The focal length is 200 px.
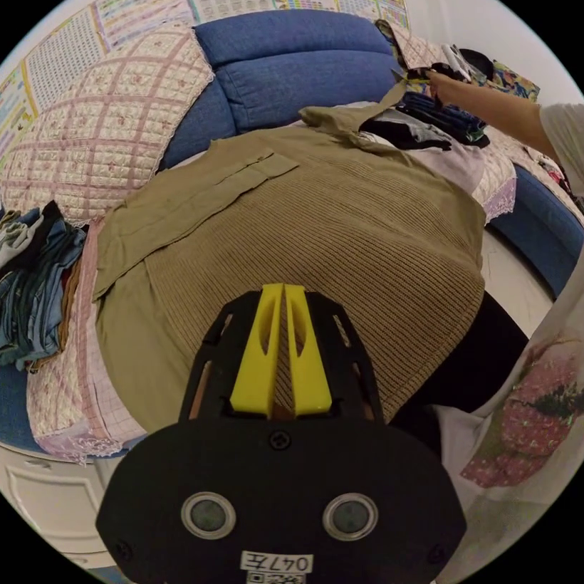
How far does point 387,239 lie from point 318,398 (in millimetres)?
365

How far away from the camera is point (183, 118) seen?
1.981 ft

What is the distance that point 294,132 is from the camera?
0.718 metres

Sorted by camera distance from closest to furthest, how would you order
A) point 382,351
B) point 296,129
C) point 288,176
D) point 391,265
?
point 382,351 → point 391,265 → point 288,176 → point 296,129

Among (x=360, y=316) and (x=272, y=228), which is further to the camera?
(x=272, y=228)

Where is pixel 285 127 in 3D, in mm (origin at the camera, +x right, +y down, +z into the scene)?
(-26, -802, 785)

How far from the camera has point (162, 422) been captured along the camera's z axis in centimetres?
24.2

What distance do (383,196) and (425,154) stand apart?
1.358 feet

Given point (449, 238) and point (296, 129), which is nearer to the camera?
point (449, 238)

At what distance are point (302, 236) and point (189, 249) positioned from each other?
0.260 meters

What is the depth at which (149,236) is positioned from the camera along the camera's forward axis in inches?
18.69

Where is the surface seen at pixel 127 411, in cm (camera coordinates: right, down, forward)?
(-33.1, 24.6, 27.7)

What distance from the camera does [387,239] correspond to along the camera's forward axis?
0.355m

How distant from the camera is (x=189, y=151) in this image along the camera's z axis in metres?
0.729

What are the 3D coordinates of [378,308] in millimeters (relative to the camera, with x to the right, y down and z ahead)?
(135, 25, 296)

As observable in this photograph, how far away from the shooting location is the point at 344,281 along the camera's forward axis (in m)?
0.332

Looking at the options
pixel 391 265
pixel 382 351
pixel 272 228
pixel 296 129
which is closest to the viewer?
pixel 382 351

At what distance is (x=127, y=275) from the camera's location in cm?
40.7

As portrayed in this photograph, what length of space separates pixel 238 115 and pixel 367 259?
1.002 meters

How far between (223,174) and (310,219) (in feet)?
1.353

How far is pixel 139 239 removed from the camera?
0.473 meters

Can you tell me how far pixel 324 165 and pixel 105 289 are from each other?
0.723 meters

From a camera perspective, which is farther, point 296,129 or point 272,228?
point 296,129
